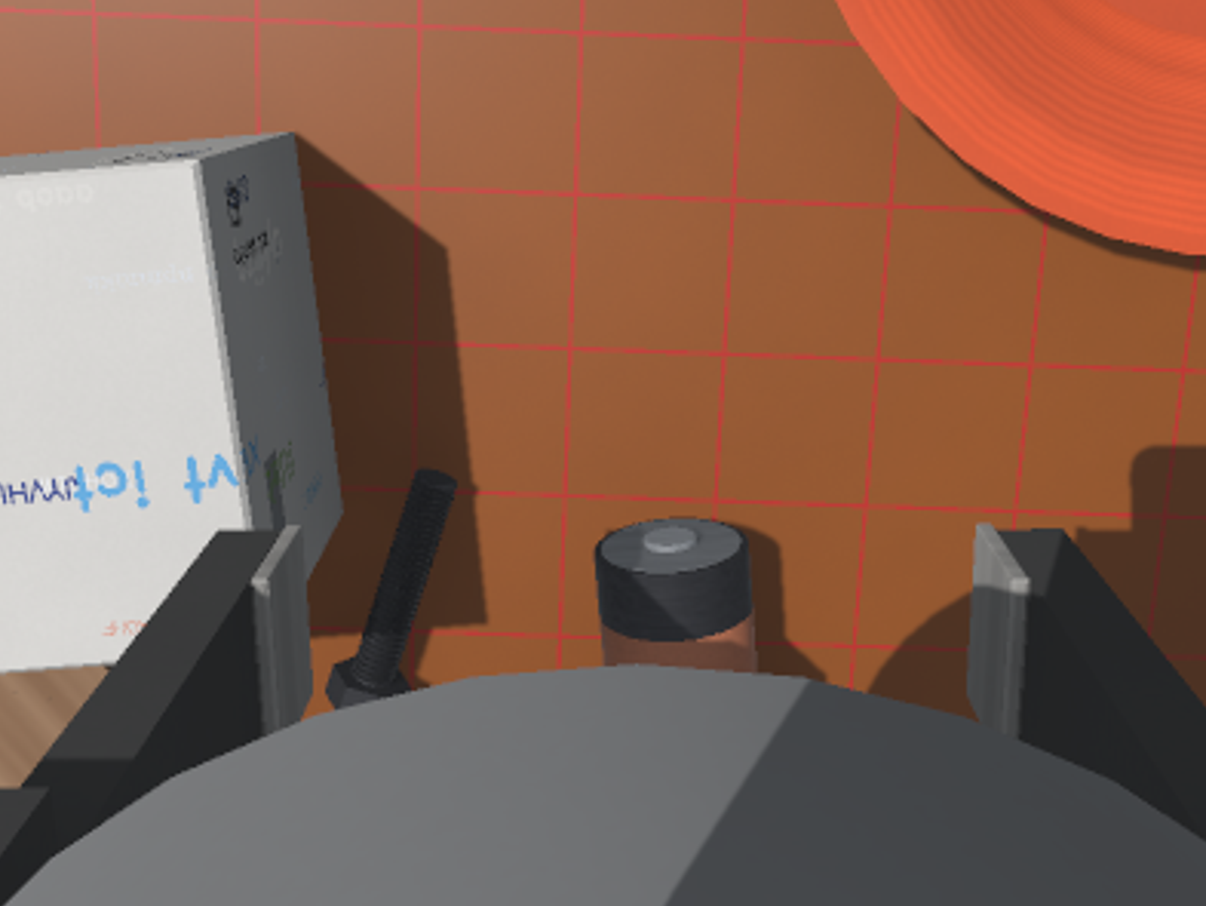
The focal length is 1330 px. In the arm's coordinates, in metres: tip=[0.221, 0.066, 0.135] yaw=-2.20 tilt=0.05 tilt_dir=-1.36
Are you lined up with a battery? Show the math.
Battery: at (676, 597)
Where the gripper would land: (617, 392)
Gap right in the image: about 0.009 m
Gap up in the image: about -0.026 m
Image right, in the arm's axes = (cos(yaw), sin(yaw)) = (cos(-2.20), sin(-2.20)) = (-0.589, -0.808)
Image up, in the arm's axes = (-sin(yaw), cos(yaw)) = (0.808, -0.589)
Move = gap right * image right + gap up * image up = 0.009 * (-0.589, -0.808) + (-0.026) * (0.808, -0.589) = (-0.026, 0.008) m
Goal = tip + move = (0.221, 0.066) + (-0.026, 0.008) = (0.195, 0.074) m
Distance to move = sqrt((-0.026)^2 + 0.008^2) = 0.027 m
Lined up (within 0.02 m)? 0.027 >= 0.02, so no
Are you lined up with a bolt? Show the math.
Bolt: at (397, 597)
Where the gripper would land: (617, 392)
Gap right in the image: about -0.038 m
Gap up in the image: about -0.033 m
Image right, in the arm's axes = (cos(yaw), sin(yaw)) = (cos(-2.20), sin(-2.20)) = (-0.589, -0.808)
Image up, in the arm's axes = (-sin(yaw), cos(yaw)) = (0.808, -0.589)
Move = gap right * image right + gap up * image up = -0.038 * (-0.589, -0.808) + (-0.033) * (0.808, -0.589) = (-0.004, 0.050) m
Goal = tip + move = (0.221, 0.066) + (-0.004, 0.050) = (0.217, 0.116) m
Distance to move = sqrt((-0.004)^2 + 0.050^2) = 0.050 m
Lined up (within 0.02 m)? 0.050 >= 0.02, so no
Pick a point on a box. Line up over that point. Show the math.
Box: at (10, 397)
Where the gripper would land: (617, 392)
Gap right in the image: about -0.079 m
Gap up in the image: about 0.015 m
Image right, in the arm's axes = (cos(yaw), sin(yaw)) = (cos(-2.20), sin(-2.20)) = (-0.589, -0.808)
Image up, in the arm's axes = (-sin(yaw), cos(yaw)) = (0.808, -0.589)
Move = gap right * image right + gap up * image up = -0.079 * (-0.589, -0.808) + 0.015 * (0.808, -0.589) = (0.059, 0.055) m
Goal = tip + move = (0.221, 0.066) + (0.059, 0.055) = (0.280, 0.121) m
Distance to move = sqrt(0.059^2 + 0.055^2) = 0.081 m
Lined up to begin with (within 0.02 m)? 0.081 >= 0.02, so no
